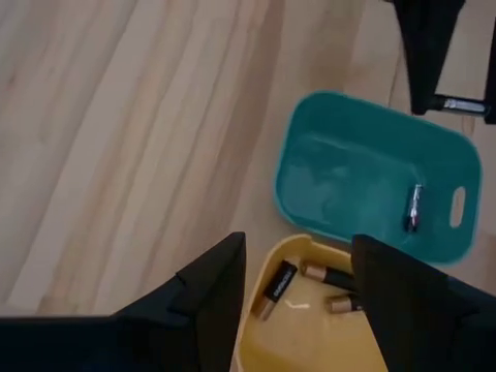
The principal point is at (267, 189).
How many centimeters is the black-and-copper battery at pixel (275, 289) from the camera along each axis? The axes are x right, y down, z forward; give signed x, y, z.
(0.7, 7.8, 26.1)
